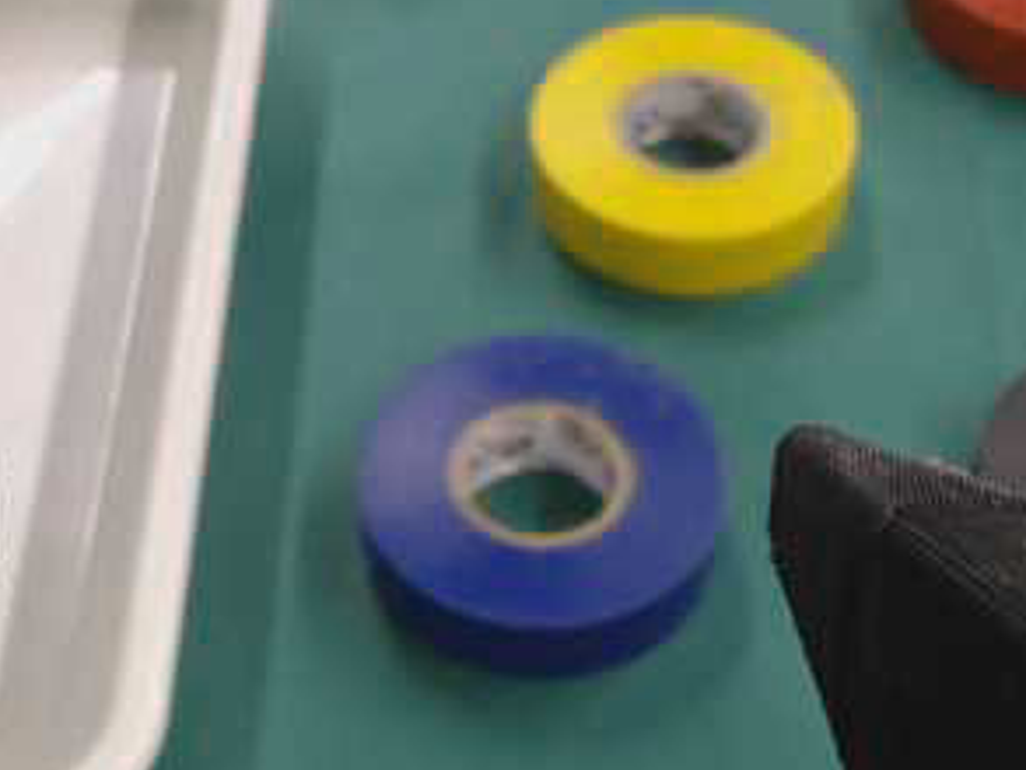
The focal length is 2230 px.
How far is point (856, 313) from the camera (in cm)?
50.0
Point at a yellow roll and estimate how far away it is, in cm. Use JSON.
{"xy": [695, 138], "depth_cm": 53.7}
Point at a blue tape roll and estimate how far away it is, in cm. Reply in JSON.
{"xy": [498, 596], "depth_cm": 43.3}
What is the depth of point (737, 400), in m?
0.485
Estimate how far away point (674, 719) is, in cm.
43.4
